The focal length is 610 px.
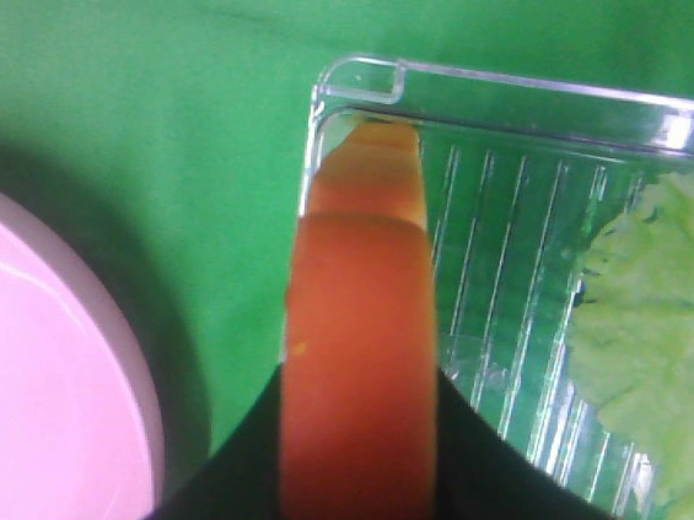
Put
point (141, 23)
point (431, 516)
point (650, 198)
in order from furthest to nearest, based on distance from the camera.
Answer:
1. point (141, 23)
2. point (650, 198)
3. point (431, 516)

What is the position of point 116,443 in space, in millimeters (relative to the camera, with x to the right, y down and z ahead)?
(-81, 64, 218)

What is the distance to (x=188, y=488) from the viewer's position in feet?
0.254

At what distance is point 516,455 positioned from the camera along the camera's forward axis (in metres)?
0.084

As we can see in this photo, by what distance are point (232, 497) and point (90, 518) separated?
0.629 feet

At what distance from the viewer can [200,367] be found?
223mm

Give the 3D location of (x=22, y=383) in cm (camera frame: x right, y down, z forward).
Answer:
(-11.9, 4.5, 22.9)

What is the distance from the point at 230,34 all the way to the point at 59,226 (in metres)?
0.090

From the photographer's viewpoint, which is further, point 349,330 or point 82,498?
point 82,498

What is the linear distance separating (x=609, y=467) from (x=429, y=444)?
16.7cm

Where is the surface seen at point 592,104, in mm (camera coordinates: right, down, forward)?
(73, -46, 184)

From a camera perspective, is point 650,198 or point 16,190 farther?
point 16,190

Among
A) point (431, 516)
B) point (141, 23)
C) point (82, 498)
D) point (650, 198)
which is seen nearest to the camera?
point (431, 516)

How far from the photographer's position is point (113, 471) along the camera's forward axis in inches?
8.80

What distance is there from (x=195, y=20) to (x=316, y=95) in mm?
45

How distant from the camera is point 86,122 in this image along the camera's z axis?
20.5 centimetres

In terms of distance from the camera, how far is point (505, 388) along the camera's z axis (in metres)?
0.210

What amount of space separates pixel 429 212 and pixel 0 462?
190 mm

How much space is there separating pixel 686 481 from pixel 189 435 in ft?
0.543

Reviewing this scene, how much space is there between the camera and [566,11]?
0.179 metres

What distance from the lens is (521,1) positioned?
0.180 m

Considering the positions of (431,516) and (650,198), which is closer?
(431,516)

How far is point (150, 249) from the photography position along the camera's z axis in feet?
0.700
